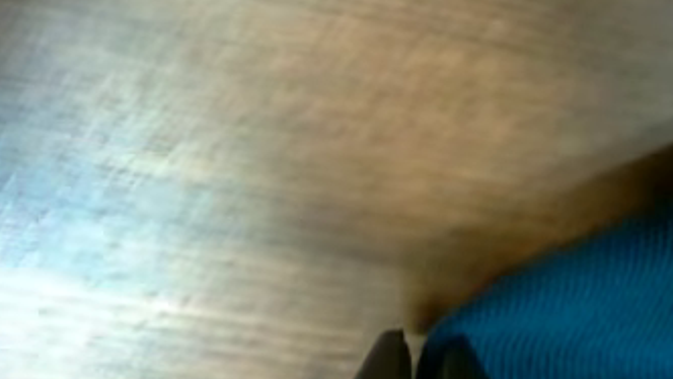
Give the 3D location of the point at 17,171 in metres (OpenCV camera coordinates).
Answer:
(-0.044, -0.003, 0.099)

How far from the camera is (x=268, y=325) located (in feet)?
0.355

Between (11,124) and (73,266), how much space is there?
0.91 inches

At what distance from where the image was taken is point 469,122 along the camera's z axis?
0.090m

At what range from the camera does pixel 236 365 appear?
0.112 m

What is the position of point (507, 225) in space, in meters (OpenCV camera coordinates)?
(0.026, 0.005, 0.097)

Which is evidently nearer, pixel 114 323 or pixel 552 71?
pixel 552 71

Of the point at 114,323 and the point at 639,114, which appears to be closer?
the point at 639,114

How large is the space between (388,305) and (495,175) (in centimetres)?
2.7

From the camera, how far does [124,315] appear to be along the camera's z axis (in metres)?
0.109

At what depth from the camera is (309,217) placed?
9.9 centimetres

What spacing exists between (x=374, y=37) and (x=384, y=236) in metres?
0.030

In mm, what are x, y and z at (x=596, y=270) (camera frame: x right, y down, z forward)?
(39, 12, 95)

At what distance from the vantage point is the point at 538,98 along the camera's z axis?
0.088 metres

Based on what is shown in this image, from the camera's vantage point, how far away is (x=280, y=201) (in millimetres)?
98

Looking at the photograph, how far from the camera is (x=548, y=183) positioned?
94mm

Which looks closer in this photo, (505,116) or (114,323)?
(505,116)

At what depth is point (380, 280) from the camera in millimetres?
103

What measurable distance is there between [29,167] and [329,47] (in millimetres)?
46
